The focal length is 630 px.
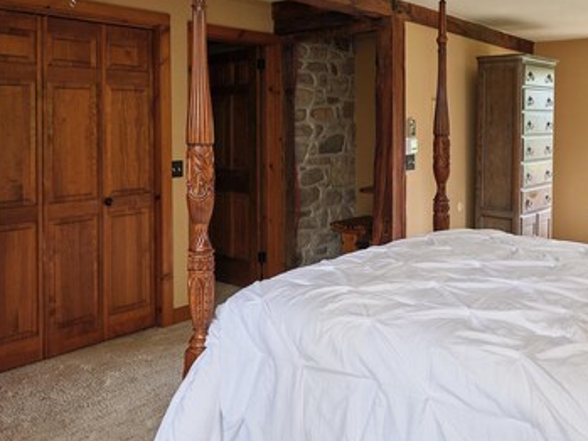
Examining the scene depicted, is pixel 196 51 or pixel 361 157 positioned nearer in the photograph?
pixel 196 51

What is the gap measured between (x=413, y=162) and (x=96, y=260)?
2356 millimetres

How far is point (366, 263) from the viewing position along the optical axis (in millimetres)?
2479

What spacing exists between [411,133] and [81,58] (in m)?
2.36

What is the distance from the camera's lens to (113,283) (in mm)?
4174

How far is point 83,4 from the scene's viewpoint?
12.1 feet

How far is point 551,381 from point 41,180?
10.4ft

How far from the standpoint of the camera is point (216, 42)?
5.18 m

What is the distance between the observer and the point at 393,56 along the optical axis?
14.4 ft

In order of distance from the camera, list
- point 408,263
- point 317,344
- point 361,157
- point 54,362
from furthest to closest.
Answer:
1. point 361,157
2. point 54,362
3. point 408,263
4. point 317,344

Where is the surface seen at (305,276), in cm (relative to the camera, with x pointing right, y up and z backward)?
(4, -20, -224)

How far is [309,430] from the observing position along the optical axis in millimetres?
1819

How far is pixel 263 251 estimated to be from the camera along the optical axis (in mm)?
5365

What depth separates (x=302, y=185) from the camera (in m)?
5.28

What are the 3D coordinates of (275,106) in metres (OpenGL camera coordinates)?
(-0.15, 0.95, -5.16)

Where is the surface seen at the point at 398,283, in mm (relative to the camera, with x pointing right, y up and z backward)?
(354, -211, -2138)

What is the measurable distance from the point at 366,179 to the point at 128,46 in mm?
2444

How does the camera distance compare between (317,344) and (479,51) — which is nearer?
(317,344)

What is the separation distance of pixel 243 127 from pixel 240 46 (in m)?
0.68

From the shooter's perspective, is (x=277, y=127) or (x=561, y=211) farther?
(x=561, y=211)

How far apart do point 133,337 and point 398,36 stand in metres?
2.77

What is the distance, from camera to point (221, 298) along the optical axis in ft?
17.0

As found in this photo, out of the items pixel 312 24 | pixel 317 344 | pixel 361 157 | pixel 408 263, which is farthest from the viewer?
pixel 361 157
